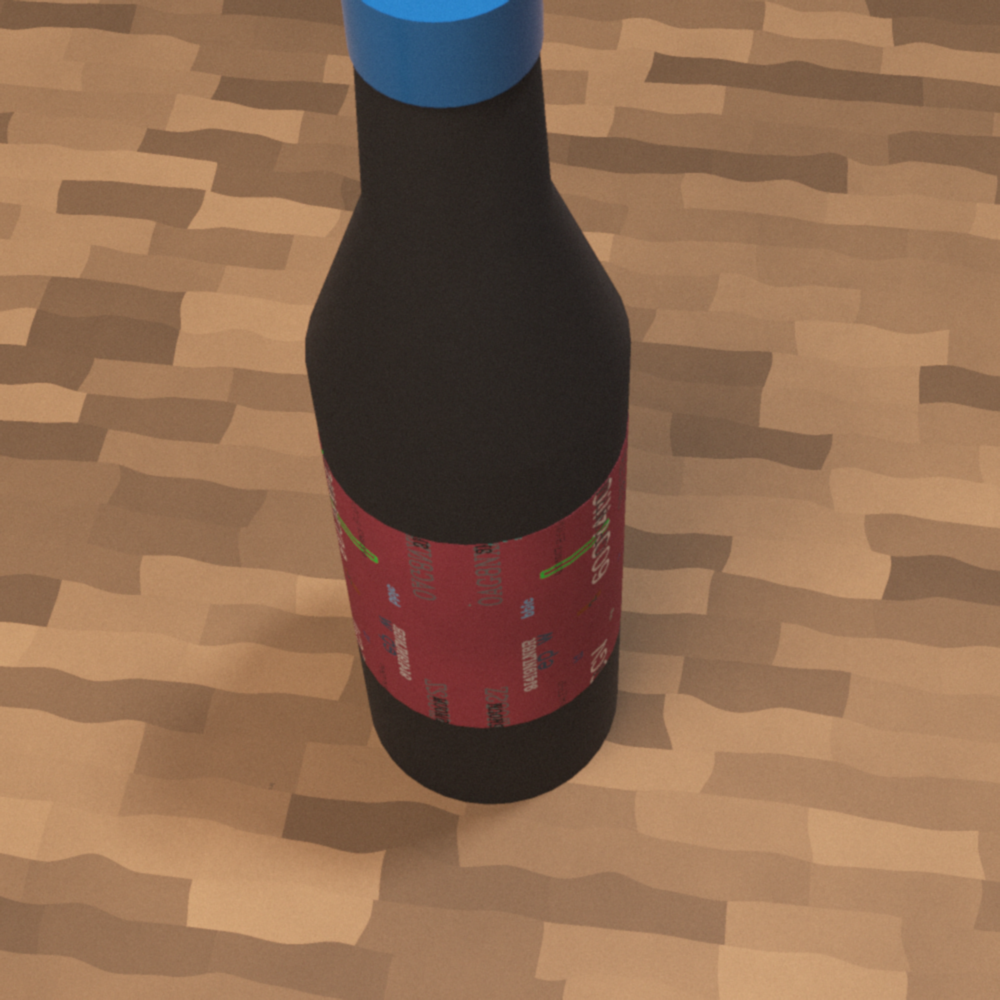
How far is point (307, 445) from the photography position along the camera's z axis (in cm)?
52.7

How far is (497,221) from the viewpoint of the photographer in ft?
1.055

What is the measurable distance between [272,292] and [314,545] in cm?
8.4

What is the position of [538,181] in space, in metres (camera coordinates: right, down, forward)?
(0.006, -0.051, 0.324)

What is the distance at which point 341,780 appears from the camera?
474mm

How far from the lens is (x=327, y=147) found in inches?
22.99

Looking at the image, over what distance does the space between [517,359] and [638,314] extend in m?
0.210

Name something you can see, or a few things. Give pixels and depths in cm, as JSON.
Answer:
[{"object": "bottle", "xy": [472, 411], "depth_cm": 34.6}]

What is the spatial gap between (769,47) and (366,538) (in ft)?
0.909

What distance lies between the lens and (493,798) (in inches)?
18.39

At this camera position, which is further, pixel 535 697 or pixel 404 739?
pixel 404 739

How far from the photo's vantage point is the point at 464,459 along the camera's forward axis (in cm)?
35.2

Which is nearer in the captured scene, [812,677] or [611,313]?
[611,313]

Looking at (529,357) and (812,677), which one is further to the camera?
(812,677)

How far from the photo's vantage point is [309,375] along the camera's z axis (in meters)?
0.366

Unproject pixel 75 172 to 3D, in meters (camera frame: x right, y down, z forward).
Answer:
(-0.122, -0.094, 0.582)

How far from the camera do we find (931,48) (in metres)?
0.598

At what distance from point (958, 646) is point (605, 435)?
0.524 feet
